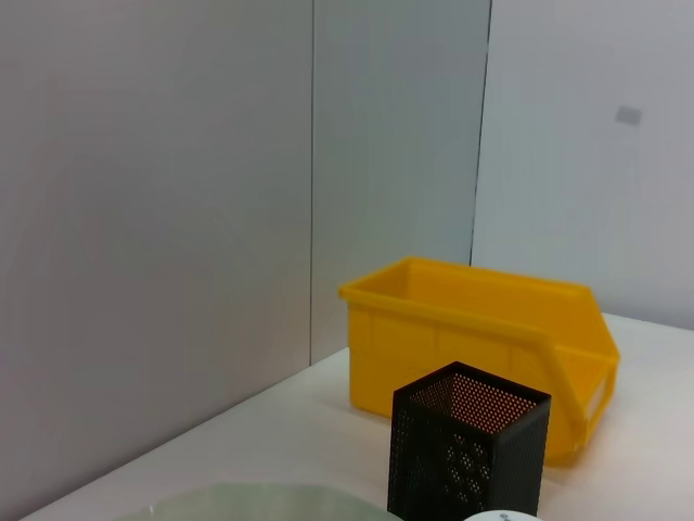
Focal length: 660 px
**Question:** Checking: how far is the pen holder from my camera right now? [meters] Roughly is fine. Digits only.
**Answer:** 0.38

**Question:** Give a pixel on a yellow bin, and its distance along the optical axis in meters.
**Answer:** (477, 326), 0.52 meters

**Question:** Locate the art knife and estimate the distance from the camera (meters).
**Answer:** No art knife in this image

